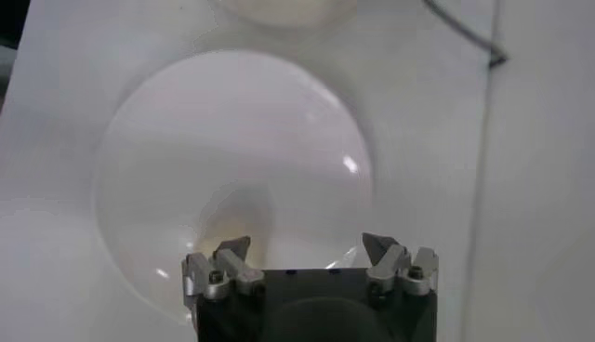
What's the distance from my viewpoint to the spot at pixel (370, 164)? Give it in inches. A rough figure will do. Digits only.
15
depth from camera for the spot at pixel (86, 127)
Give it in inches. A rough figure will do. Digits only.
14
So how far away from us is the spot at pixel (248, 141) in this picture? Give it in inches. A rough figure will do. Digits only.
15
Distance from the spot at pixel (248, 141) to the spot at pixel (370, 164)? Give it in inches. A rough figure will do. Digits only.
6
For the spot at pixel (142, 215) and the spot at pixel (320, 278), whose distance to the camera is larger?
spot at pixel (142, 215)
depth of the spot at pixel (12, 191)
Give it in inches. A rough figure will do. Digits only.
13
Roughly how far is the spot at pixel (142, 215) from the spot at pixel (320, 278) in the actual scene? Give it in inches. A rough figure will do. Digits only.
10
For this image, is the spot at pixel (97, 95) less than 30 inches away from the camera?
yes
